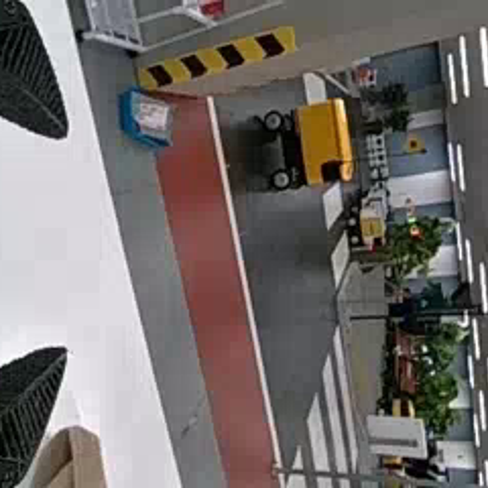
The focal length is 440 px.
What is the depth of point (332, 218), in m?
7.23
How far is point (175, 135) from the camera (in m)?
2.51
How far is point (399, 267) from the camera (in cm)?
872.0
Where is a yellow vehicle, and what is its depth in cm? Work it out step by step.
Position in the image: (312, 129)
Opposite edges: (303, 108), (314, 184)
Span in the image = √((314 − 303)² + (184 − 108)²) = 77 px
True span ≈ 69.1 cm
Depth = focal length × true span / span in the image = 440 × 69.1 / 77 = 394.9 cm
